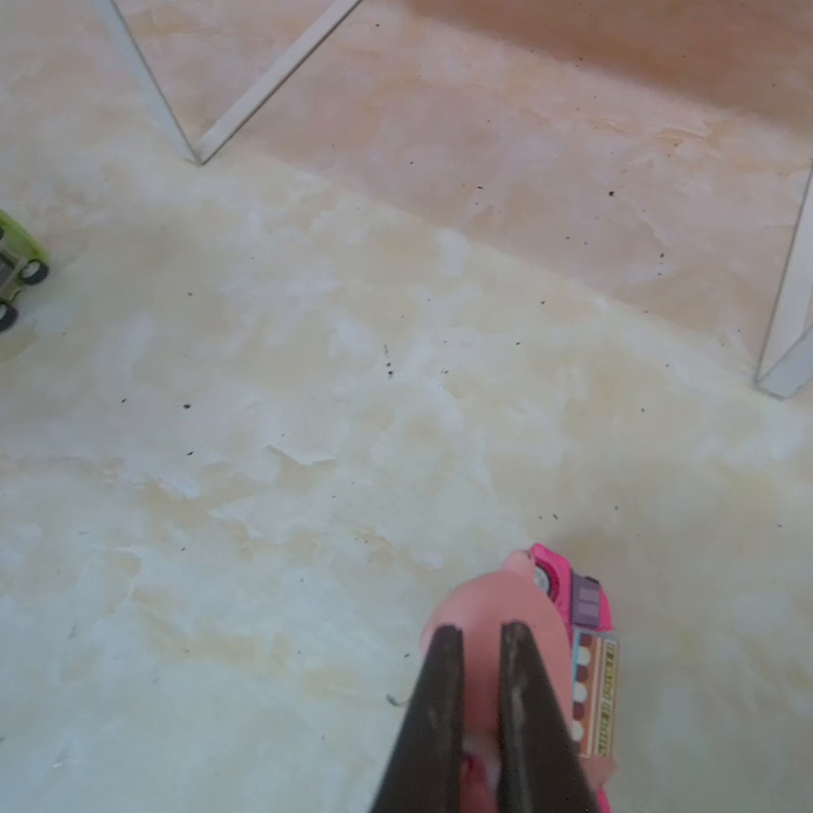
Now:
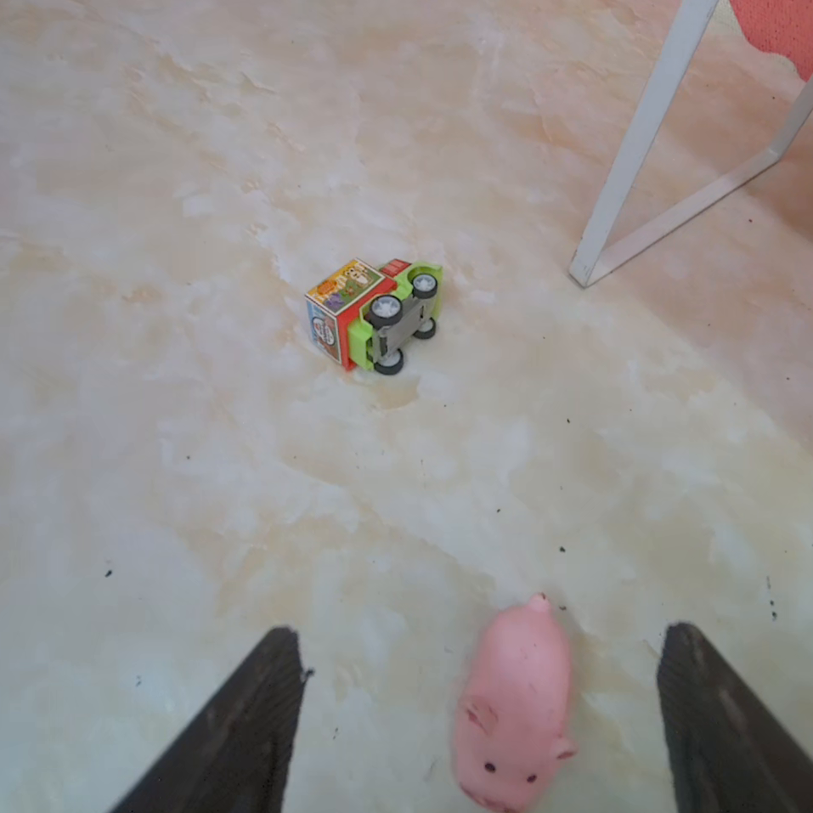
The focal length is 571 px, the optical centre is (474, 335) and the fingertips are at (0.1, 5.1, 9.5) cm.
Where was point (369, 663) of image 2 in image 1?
[9, 574]
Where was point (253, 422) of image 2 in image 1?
out of view
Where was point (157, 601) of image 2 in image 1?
out of view
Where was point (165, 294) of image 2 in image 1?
out of view
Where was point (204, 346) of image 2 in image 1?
out of view
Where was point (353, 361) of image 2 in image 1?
out of view
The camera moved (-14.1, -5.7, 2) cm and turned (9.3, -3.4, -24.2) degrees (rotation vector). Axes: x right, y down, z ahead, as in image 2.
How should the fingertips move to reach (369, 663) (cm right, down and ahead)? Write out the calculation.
Match in image 1: (9, 574)
Lens distortion: small
Corrected for the turn = (9, 574) rotated by (-9.3, 3.4, 24.2) degrees = (-35, 459)
Shift in x = -35 - 369 = -404 px
Pixels from centre = -35 - 474 = -509 px
Depth = (focal length * move right - pixels from centre * move ahead) / shift = (571 * (-14.1) - (-509) * 2) / (-404) = (-8051.1 - (-1018)) / (-404) = -7033.1 / (-404) = 17.4 cm
Right of the camera ~ -3.2 cm
Down from the camera ~ 9.3 cm
Offset = (right, down, depth) - fingertips = (-3.2, 9.3, 17.4) - (0.1, 5.1, 9.5) = (-3.3, 4.2, 7.9) cm
Is that point where the fingertips would close? no
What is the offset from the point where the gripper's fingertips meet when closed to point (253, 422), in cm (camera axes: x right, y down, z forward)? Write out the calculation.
Match in image 1: out of view, so can't triangulate
Estimated depth ~ 21.7 cm
Right of the camera ~ -8.4 cm
Down from the camera ~ 3.1 cm
Offset = (right, down, depth) - fingertips = (-8.4, 3.1, 21.7) - (0.1, 5.1, 9.5) = (-8.5, -2.0, 12.2) cm
Is that point where the fingertips would close? no
